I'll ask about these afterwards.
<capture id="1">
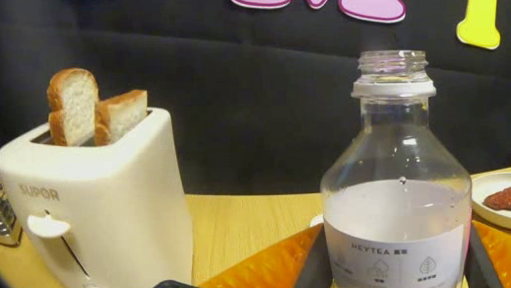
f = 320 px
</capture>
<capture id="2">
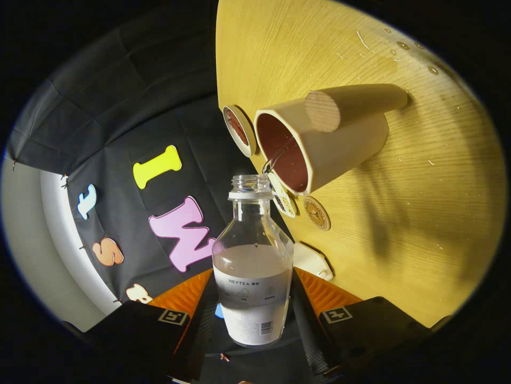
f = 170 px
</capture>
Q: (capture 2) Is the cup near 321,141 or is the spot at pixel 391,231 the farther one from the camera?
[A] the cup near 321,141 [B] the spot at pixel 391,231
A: [B] the spot at pixel 391,231
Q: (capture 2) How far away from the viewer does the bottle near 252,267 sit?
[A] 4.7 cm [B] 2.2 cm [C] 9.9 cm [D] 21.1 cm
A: [C] 9.9 cm
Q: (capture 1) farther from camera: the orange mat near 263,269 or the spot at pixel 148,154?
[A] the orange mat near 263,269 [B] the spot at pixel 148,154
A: [B] the spot at pixel 148,154
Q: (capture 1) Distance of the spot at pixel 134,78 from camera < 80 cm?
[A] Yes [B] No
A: [A] Yes
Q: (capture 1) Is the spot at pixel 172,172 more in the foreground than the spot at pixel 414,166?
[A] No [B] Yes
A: [A] No
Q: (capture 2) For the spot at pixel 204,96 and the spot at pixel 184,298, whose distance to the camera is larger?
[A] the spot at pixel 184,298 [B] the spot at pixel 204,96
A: [B] the spot at pixel 204,96
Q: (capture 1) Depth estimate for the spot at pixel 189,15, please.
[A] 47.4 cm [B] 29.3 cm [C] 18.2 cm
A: [A] 47.4 cm
